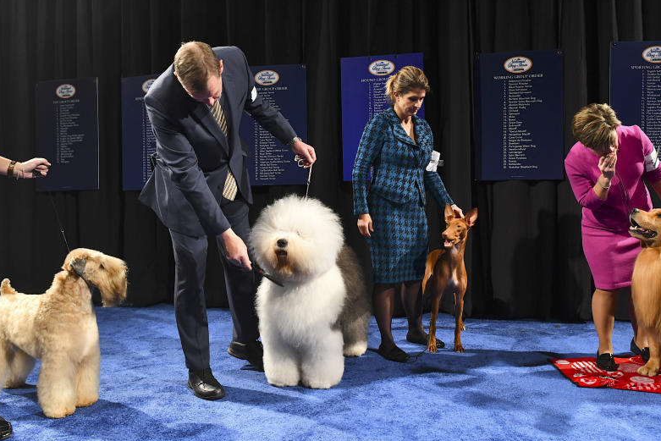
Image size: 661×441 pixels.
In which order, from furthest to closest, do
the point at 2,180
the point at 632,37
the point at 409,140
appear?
the point at 2,180, the point at 632,37, the point at 409,140

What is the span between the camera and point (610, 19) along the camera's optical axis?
13.2 ft

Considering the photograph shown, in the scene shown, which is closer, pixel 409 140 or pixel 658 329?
pixel 658 329

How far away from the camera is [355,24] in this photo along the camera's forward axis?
4.54 metres

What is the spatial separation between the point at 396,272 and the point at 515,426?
4.14 feet

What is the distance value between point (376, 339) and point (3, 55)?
4622mm

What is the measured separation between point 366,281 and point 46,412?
8.66ft

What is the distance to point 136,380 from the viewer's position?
301cm

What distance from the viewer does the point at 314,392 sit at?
2738mm

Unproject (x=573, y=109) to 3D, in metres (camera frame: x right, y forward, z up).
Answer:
(1.84, 4.10, 0.84)

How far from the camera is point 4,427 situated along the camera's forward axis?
2.25m

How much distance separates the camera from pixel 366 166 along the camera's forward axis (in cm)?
327

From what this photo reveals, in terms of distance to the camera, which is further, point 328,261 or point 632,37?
point 632,37

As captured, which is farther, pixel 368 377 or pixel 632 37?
pixel 632 37

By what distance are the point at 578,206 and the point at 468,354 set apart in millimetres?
1611

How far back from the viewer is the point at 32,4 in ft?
18.1

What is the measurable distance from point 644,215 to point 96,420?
2665 millimetres

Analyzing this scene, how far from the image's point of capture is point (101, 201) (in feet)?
17.3

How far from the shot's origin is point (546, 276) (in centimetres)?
419

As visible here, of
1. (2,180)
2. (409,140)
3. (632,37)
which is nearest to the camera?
(409,140)

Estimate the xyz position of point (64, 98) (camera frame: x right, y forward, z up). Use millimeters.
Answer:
(-2473, 5282, 1138)

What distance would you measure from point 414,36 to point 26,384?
3579mm

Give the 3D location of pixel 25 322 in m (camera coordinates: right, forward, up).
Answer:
(-1.34, 2.52, -0.45)
